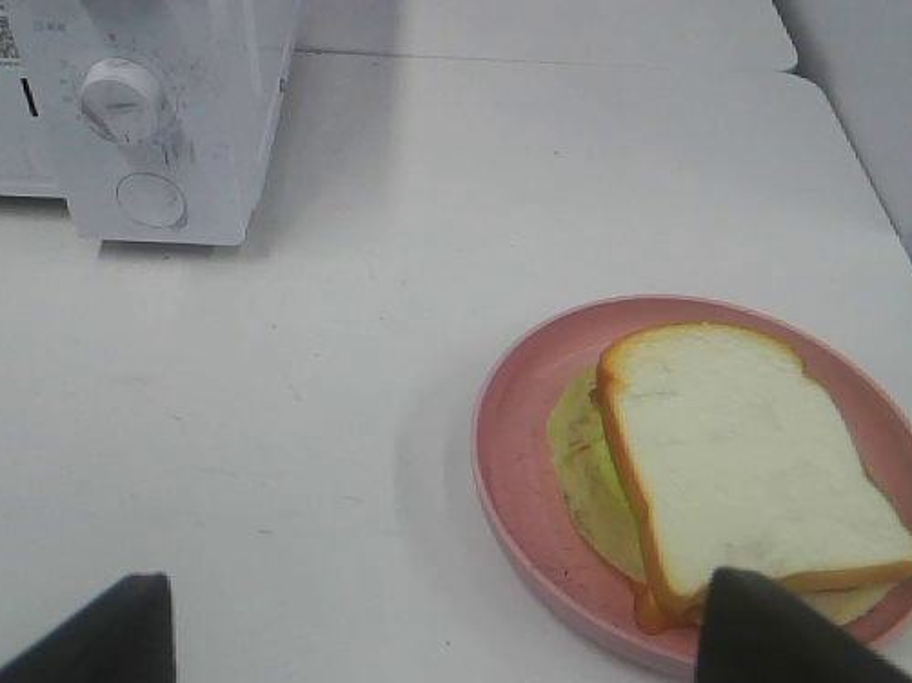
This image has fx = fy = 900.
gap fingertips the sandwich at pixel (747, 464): 0.291 m
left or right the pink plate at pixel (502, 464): right
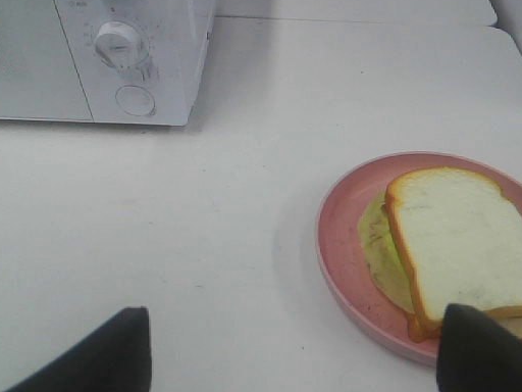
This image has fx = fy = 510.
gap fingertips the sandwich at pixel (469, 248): 0.289 m
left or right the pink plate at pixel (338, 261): right
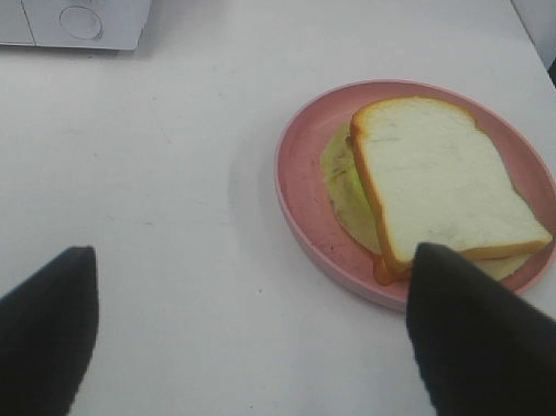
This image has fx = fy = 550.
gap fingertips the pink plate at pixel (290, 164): 0.316 m
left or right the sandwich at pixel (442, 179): right
